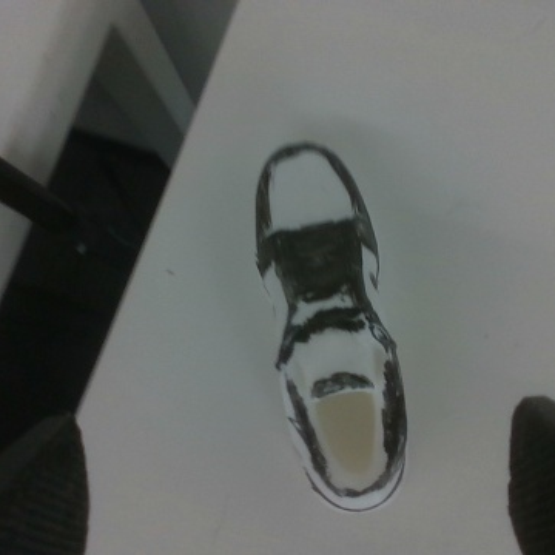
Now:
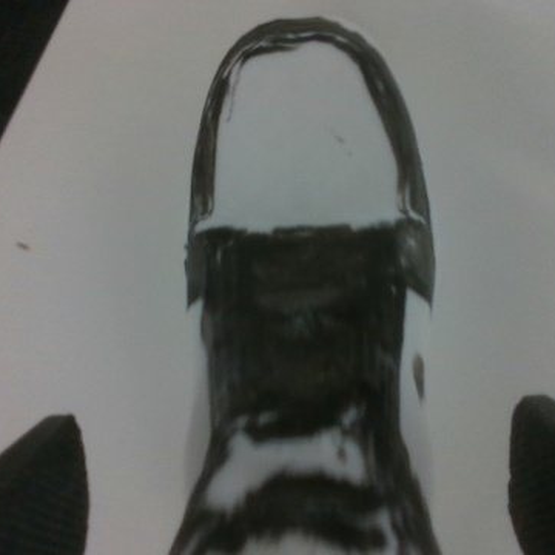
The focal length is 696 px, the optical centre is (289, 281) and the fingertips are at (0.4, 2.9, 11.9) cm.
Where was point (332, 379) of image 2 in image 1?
[334, 277]
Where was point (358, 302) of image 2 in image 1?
[341, 248]
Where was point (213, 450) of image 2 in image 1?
[290, 310]
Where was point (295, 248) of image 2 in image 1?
[311, 233]
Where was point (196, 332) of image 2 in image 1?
[273, 276]
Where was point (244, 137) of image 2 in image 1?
[281, 193]
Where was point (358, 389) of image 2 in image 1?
[345, 278]
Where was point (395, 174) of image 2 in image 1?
[349, 200]
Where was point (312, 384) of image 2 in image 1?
[326, 280]
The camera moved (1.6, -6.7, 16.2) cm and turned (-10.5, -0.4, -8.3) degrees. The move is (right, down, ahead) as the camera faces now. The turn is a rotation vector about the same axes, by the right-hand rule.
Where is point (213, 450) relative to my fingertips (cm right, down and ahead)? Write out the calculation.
Match in image 1: (290, 310)
Lens distortion: small
With the camera's turn undone = (290, 310) rotated by (10.5, 0.4, 8.3) degrees = (300, 182)
Parallax in y = 182 - 450 = -268 px
Pixels from centre = 182 - 281 = -99 px
Depth = (focal length * move down - pixels from centre * move ahead) / parallax = (696 * (-6.7) - (-99) * 16.2) / (-268) = (-4663.2 - (-1603.8)) / (-268) = -3059.4 / (-268) = 11.4 cm
Right of the camera = (x - centre x) * depth / focal length = (213 - 289) * 11.4 / 696 = -1.2 cm
Down from the camera = (y - centre y) * depth / focal length = (450 - 281) * 11.4 / 696 = 2.8 cm
From the fingertips = (right, down, depth) - fingertips = (-1.2, 2.8, 11.4) - (0.4, 2.9, 11.9) = (-1.6, -0.1, -0.5) cm
Between the fingers? yes
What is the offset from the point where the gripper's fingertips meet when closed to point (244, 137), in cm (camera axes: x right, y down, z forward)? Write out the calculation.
Match in image 1: (281, 193)
Lens distortion: small
With the camera's turn undone = (281, 193) rotated by (10.5, 0.4, 8.3) degrees = (308, 59)
Parallax in y = 59 - 137 = -78 px
Pixels from centre = 59 - 281 = -222 px
Depth = (focal length * move down - pixels from centre * move ahead) / parallax = (696 * (-6.7) - (-222) * 16.2) / (-78) = (-4663.2 - (-3596.4)) / (-78) = -1066.8 / (-78) = 13.7 cm
Right of the camera = (x - centre x) * depth / focal length = (244 - 289) * 13.7 / 696 = -0.9 cm
Down from the camera = (y - centre y) * depth / focal length = (137 - 281) * 13.7 / 696 = -2.8 cm
From the fingertips = (right, down, depth) - fingertips = (-0.9, -2.8, 13.7) - (0.4, 2.9, 11.9) = (-1.3, -5.7, 1.8) cm
Between the fingers? no
